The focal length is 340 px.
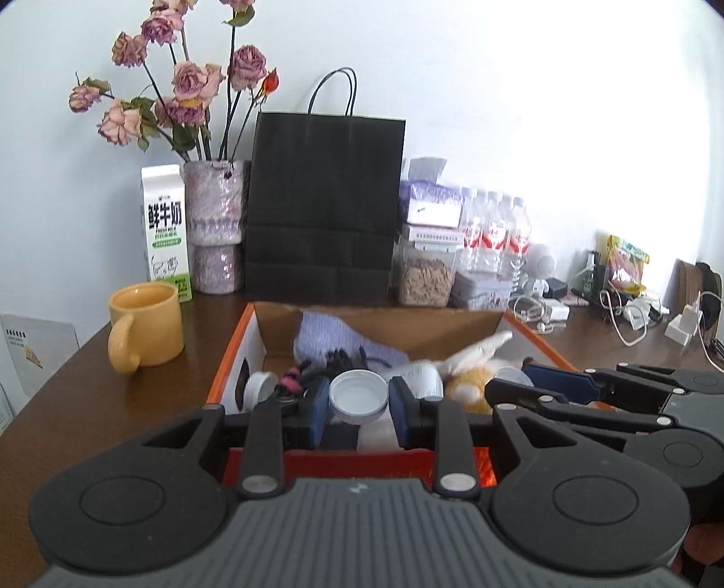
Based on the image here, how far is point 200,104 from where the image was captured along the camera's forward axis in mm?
394

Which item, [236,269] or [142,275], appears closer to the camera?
[236,269]

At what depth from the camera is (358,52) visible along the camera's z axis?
1.802 ft

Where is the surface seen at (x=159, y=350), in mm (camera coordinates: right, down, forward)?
(-241, 66, 346)

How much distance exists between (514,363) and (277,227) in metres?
0.421

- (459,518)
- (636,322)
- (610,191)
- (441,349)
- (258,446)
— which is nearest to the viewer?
(459,518)

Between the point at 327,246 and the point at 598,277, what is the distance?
674mm

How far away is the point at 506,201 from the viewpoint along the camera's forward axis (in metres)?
0.662

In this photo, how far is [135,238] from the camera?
2.043ft

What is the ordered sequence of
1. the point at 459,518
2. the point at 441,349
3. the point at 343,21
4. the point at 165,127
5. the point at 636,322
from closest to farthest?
the point at 459,518
the point at 441,349
the point at 165,127
the point at 343,21
the point at 636,322

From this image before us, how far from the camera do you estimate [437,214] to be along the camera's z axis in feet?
1.789

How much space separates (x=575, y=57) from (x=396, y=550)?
98.5 centimetres

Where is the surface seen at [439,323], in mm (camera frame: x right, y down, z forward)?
(98, 37, 417)

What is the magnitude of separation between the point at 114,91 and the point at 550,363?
0.937 meters

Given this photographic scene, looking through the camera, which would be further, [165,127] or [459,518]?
[165,127]

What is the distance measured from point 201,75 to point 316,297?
1.360 ft

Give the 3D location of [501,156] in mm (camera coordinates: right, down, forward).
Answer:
(303, -300, 647)

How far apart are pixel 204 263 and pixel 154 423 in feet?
1.175

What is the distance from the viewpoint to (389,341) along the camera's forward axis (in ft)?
1.360

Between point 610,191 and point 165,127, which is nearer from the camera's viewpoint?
point 165,127

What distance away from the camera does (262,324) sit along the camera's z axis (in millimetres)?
385

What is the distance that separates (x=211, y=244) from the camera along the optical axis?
1.768 feet

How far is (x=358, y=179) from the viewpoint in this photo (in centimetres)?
53.8
